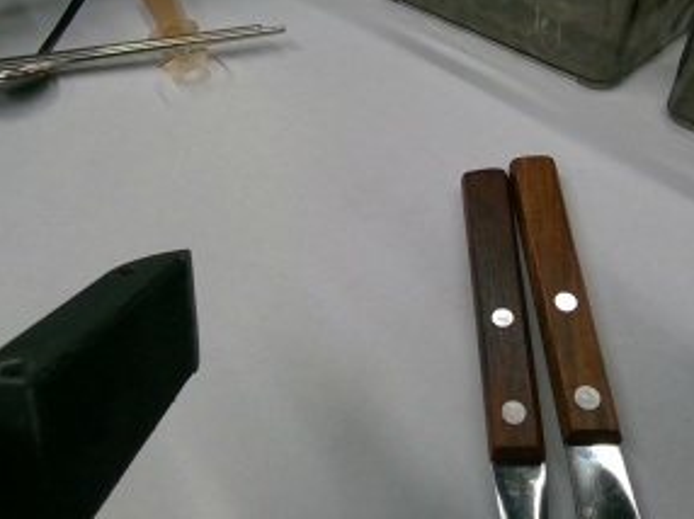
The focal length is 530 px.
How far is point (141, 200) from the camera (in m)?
0.211
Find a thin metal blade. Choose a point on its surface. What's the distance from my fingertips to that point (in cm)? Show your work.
Where the fingertips would meet: at (436, 258), depth ≈ 11.2 cm
Thin metal blade: at (593, 459), depth ≈ 12.1 cm
Forward = object depth − fingertip depth = 12.1 − 11.2 = 0.9 cm
Right of the fingertips ≈ 3.7 cm
Down from the fingertips ≈ 4.7 cm
Straight-line distance = √(forward² + right² + down²) = √(0.9² + 3.7² + 4.7²) = 6.0 cm
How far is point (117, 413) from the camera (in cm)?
6.7
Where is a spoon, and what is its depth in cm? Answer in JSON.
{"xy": [15, 81], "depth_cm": 27.1}
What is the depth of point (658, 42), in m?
0.219
